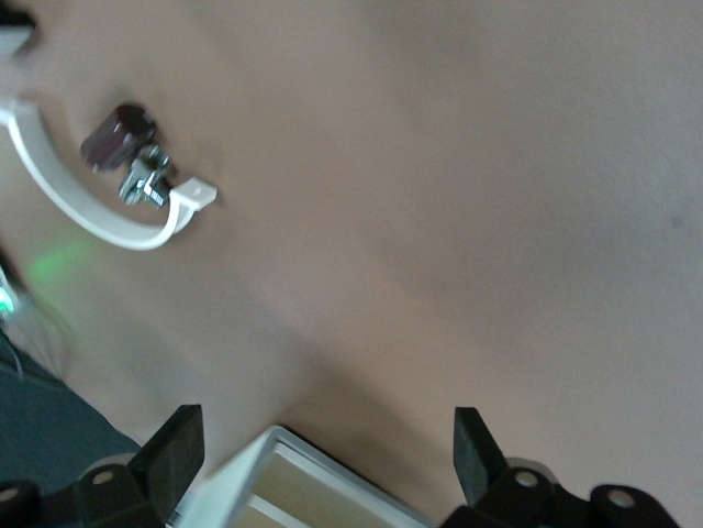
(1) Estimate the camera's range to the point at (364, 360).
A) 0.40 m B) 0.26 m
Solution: A
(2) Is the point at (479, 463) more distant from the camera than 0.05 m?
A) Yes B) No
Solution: A
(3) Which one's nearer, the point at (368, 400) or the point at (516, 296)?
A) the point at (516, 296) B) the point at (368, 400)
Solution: A
